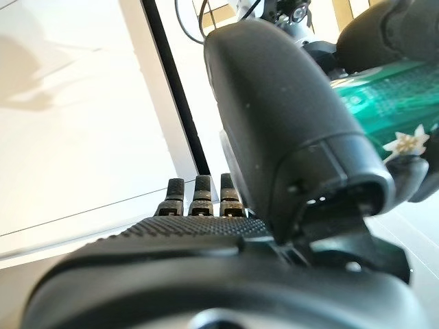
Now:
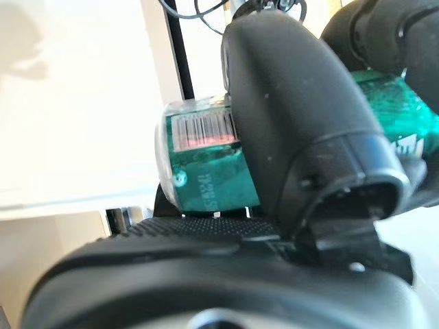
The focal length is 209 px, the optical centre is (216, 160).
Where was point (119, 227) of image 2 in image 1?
hidden
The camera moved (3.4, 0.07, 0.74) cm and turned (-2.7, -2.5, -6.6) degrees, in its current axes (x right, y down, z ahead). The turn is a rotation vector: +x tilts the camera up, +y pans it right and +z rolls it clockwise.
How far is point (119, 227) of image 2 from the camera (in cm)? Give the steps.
Same point in image 1: hidden, so can't triangulate
Depth by eye ≈ 48.2 cm
